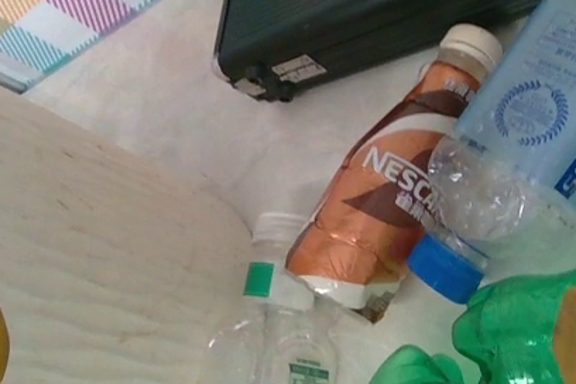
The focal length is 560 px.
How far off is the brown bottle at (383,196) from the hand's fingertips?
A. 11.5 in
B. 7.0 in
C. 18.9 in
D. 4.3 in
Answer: B. 7.0 in
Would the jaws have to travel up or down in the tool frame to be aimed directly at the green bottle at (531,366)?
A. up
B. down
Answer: B. down
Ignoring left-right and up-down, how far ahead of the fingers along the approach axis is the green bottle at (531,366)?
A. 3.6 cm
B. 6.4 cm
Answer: B. 6.4 cm
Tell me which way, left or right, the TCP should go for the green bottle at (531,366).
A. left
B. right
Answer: B. right
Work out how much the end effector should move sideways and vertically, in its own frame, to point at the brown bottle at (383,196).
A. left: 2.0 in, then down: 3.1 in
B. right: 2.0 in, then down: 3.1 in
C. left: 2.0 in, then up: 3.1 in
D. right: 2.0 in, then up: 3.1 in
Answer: B. right: 2.0 in, then down: 3.1 in
